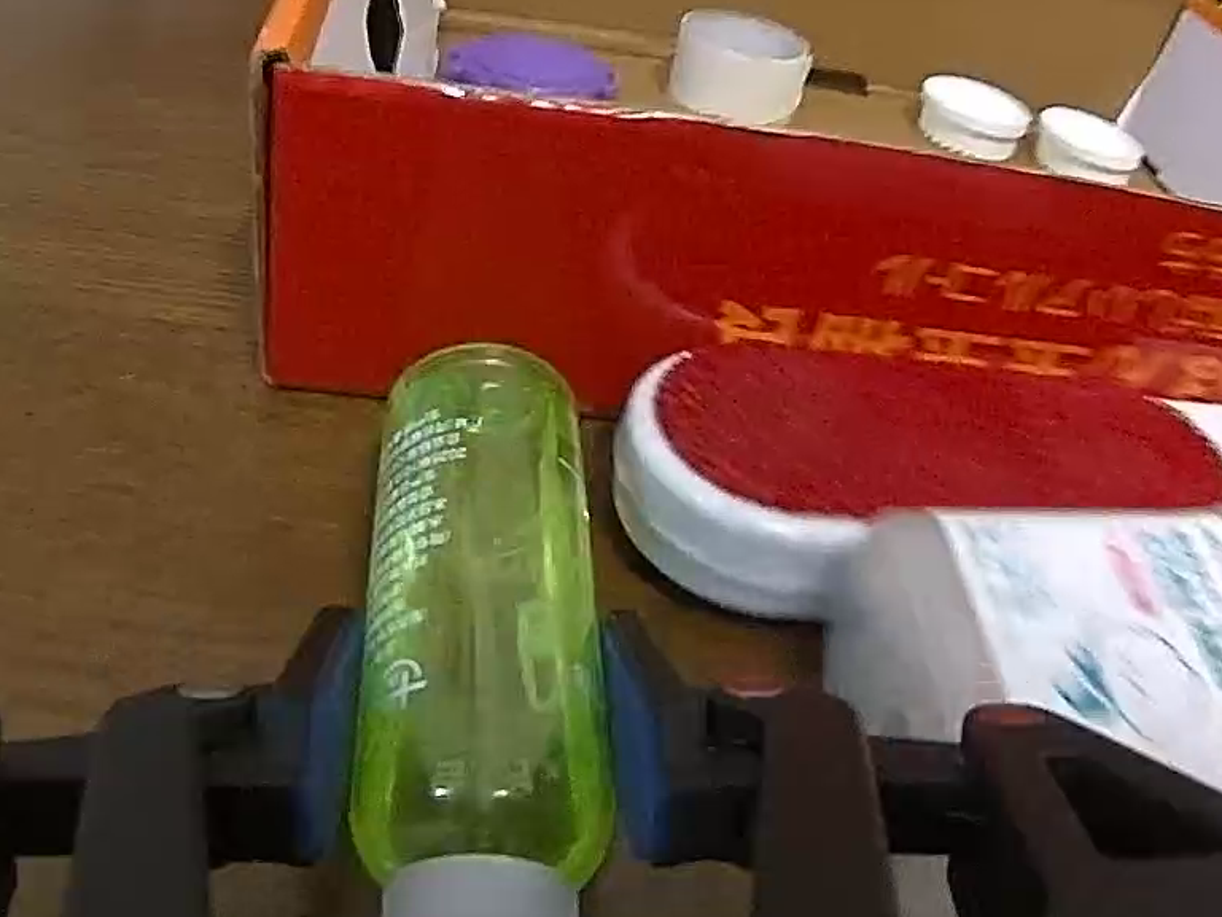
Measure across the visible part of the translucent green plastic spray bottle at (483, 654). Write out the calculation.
True span ≈ 2.7 cm
Edges: (365, 654), (599, 654)
Span in pixels = 599 − 365 = 234 px
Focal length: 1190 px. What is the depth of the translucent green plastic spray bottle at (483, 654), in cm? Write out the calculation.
Depth = focal length × true span / span in pixels = 1190 × 2.7 / 234 = 13.7 cm
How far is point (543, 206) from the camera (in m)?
0.213
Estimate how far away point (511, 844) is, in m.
0.115
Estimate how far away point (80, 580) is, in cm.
19.1
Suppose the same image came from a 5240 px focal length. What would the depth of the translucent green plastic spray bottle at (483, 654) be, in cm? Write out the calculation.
Depth = focal length × true span / span in pixels = 5240 × 2.7 / 234 = 60.5 cm
